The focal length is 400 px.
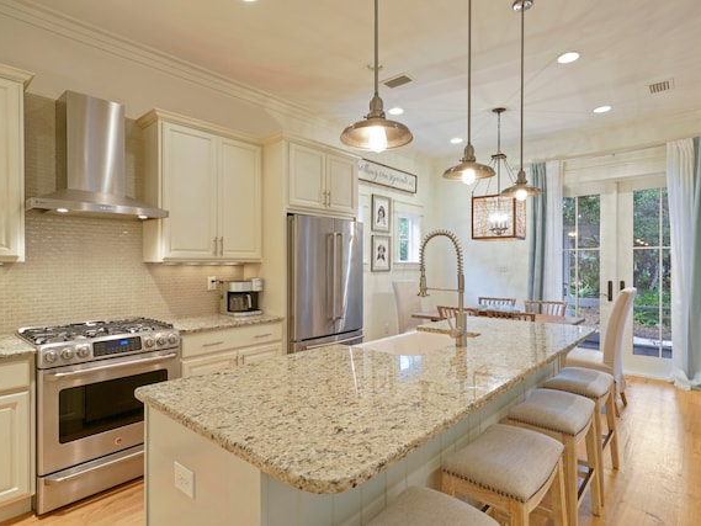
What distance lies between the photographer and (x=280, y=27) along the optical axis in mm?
2730

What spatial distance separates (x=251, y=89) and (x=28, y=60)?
5.36 feet

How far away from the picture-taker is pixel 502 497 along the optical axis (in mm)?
1297

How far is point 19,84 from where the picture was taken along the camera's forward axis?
2.23 metres

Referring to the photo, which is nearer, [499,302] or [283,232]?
[283,232]

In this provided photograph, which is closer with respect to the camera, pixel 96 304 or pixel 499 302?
pixel 96 304

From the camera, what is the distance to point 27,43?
2.50 m

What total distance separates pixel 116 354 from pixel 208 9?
2.18 m

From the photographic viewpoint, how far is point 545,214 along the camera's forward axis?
199 inches

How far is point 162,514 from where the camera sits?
127 cm

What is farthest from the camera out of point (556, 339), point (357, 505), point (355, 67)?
point (355, 67)

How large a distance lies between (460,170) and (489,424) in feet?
4.54

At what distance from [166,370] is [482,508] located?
6.56 feet

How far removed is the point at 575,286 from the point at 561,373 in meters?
3.01

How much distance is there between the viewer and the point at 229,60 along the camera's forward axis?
3.17 metres

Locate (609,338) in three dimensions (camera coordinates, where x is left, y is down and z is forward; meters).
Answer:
(-2.07, 0.60, 3.23)

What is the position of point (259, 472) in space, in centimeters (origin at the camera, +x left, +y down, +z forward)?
(21, 49, 94)

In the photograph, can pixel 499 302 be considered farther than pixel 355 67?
Yes

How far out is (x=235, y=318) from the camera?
321 centimetres

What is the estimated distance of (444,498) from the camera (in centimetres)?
118

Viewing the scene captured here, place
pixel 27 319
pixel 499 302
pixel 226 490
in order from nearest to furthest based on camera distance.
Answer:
1. pixel 226 490
2. pixel 27 319
3. pixel 499 302

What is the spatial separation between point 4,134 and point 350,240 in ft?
8.15

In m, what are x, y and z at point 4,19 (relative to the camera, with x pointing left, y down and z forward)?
(2.09, -1.48, 2.42)
